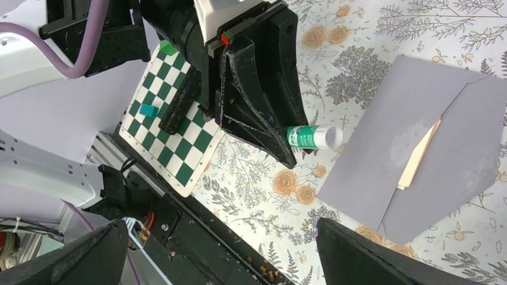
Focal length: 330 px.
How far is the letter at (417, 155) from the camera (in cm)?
39.2
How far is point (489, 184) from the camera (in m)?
0.36
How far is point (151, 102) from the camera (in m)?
0.76
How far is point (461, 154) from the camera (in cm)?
37.8
